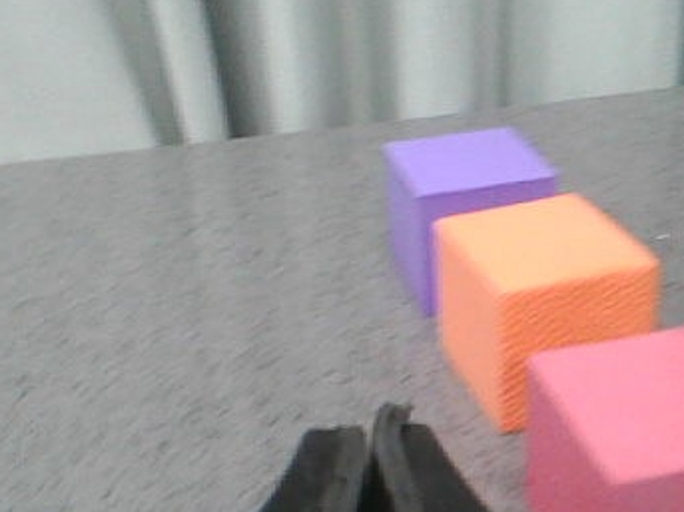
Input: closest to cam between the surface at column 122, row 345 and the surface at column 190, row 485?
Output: The surface at column 190, row 485.
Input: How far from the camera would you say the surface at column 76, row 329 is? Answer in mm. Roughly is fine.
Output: 437mm.
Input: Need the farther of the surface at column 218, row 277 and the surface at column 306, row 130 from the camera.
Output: The surface at column 306, row 130.
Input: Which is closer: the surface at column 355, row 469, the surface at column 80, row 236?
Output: The surface at column 355, row 469.
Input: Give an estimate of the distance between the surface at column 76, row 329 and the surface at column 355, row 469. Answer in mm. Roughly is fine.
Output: 351mm.
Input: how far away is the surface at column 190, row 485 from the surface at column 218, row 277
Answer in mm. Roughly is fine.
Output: 147mm.
